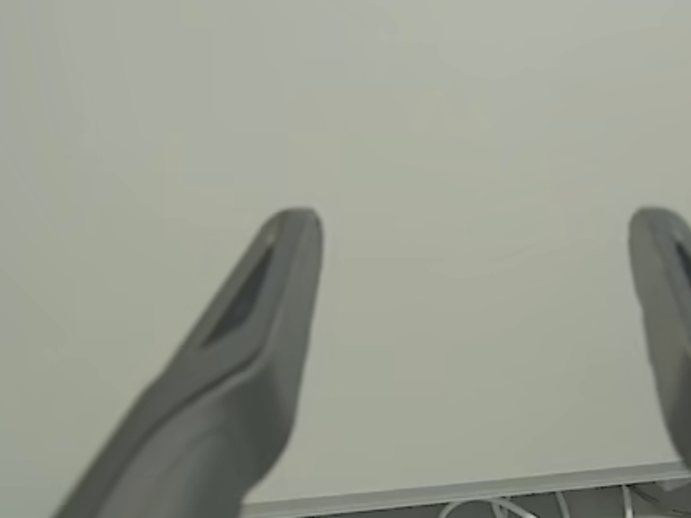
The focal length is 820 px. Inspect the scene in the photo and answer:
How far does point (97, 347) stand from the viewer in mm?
730

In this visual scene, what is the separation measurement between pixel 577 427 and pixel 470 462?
0.104 meters

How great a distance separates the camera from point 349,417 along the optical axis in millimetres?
753

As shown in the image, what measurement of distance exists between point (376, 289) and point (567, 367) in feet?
0.622

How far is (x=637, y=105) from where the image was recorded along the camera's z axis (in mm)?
616

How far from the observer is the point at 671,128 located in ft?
2.044

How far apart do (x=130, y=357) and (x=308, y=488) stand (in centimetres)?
20.1

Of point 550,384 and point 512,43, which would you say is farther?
point 550,384

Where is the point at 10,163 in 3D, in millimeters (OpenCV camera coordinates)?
(-248, -74, 663)

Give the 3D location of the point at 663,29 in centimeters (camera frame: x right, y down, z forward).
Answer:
(24.7, -17.9, 58.8)

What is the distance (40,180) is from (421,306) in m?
0.313

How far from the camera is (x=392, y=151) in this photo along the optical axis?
2.111 ft

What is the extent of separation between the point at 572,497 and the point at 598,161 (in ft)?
1.293

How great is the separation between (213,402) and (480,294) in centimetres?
62.6

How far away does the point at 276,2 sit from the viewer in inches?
23.53

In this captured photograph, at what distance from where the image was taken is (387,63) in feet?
2.011

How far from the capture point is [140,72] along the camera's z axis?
0.626m

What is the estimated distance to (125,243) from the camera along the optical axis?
2.253ft

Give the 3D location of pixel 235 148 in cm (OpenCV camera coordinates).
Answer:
(-8.2, -8.6, 64.8)
